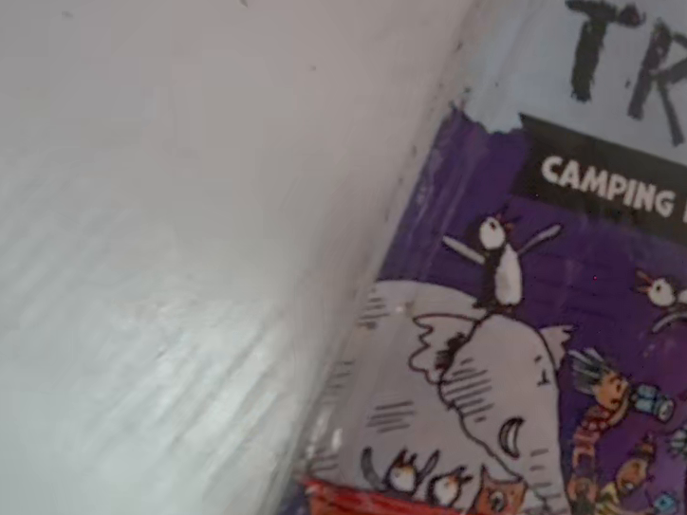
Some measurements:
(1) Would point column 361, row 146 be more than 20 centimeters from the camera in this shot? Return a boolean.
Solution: False
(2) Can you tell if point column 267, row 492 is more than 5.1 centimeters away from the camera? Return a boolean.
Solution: True
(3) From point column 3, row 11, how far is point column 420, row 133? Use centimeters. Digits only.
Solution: 6.4
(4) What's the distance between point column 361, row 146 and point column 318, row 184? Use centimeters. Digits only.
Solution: 1.0
